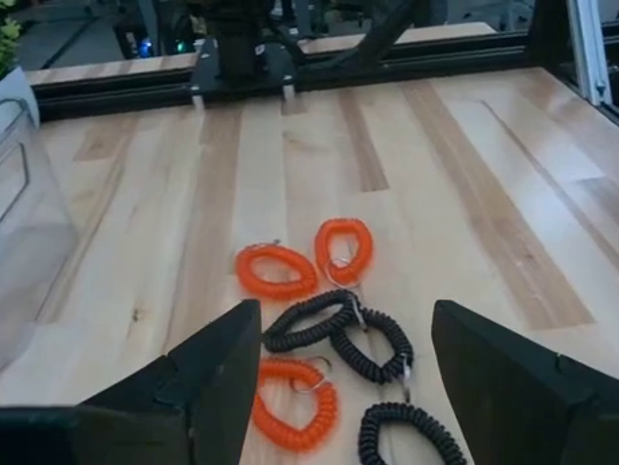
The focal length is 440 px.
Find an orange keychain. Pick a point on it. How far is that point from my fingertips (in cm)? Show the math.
Where the fingertips would meet: pixel (350, 322), depth ≈ 11.0 cm
Orange keychain: pixel (282, 290), depth ≈ 29.0 cm
Ahead = object depth - fingertip depth = 29.0 - 11.0 = 18.0 cm
Right of the fingertips ≈ -2.8 cm
Down from the fingertips ≈ 1.1 cm
Distance = sqrt(ahead^2 + right^2 + down^2) = sqrt(18.0^2 + (-2.8)^2 + 1.1^2) = 18.2 cm
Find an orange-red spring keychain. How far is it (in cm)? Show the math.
Location: (300, 441)
Opposite edges: (294, 360), (294, 450)
Size in the image = 450 - 360 = 90 px
Real size ≈ 4.8 cm
Distance from the camera = focal length * real size / size in the image = 440 * 4.8 / 90 = 23.5 cm
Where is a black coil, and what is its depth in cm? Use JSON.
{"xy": [282, 342], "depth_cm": 25.4}
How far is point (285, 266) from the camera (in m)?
0.314
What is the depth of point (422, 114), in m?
0.471
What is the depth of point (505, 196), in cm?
35.5
